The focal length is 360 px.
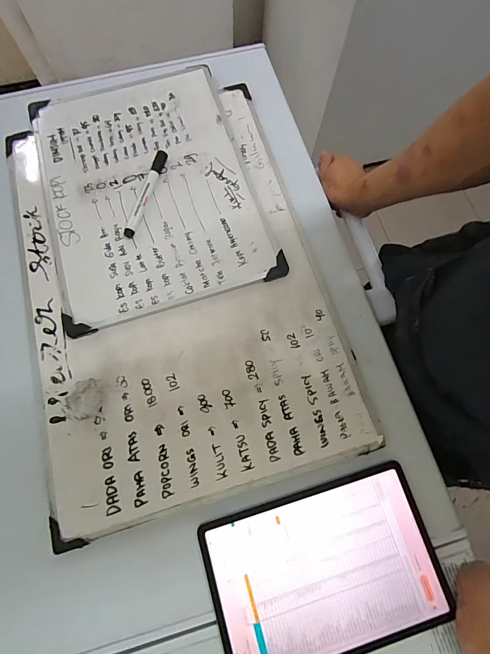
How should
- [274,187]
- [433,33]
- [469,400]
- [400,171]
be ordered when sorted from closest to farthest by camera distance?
[469,400]
[400,171]
[274,187]
[433,33]

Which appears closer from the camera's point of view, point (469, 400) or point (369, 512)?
point (469, 400)

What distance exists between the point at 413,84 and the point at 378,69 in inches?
5.58

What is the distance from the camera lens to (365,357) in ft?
1.564

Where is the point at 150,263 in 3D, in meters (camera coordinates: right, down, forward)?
(-0.134, -0.090, 0.491)

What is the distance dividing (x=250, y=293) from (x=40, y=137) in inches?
16.76

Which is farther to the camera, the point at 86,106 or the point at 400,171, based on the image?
the point at 86,106

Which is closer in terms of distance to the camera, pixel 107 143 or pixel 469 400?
pixel 469 400

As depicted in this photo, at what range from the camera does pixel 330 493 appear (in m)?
0.438

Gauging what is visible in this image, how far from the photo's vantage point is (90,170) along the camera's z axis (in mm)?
528

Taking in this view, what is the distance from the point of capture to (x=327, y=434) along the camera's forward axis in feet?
1.480

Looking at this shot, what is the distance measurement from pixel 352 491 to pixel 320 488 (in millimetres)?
38

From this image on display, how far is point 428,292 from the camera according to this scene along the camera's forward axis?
0.404 m

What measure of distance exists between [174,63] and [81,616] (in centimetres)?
80.2

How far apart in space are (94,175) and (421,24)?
3.169 feet

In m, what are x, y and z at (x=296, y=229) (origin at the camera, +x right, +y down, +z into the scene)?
(0.075, -0.145, 0.519)

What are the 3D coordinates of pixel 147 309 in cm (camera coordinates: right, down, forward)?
(-13.2, -2.4, 47.4)

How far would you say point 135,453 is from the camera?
0.439 metres

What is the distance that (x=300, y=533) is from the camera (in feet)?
1.397

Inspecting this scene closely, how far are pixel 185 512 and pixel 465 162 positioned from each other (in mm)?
487

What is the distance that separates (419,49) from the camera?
37.62 inches

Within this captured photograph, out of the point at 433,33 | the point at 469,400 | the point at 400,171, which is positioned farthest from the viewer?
the point at 433,33

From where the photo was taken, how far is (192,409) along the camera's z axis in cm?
45.5
